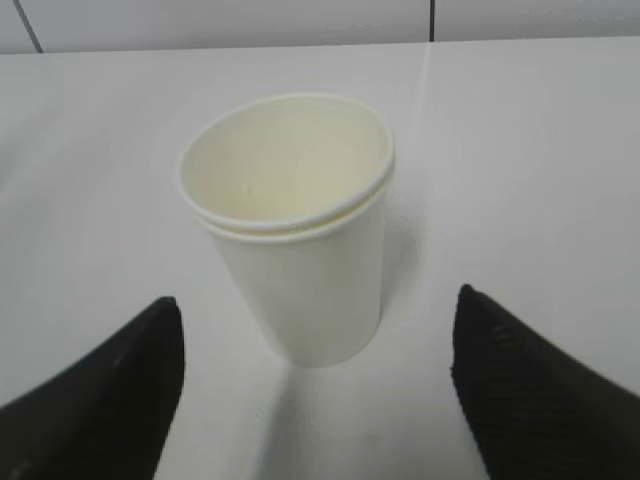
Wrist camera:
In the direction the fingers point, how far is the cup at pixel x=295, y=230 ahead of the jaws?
The gripper's remaining advance to be level with the cup at pixel x=295, y=230 is 3.1 centimetres.
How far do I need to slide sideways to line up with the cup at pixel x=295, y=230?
Taken left-right from the claw, the cup at pixel x=295, y=230 is located 0.6 centimetres to the left.
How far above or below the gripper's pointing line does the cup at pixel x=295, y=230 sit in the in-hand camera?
Looking through the wrist camera, the vertical separation between the gripper's forward line and the cup at pixel x=295, y=230 is 1.1 centimetres up.
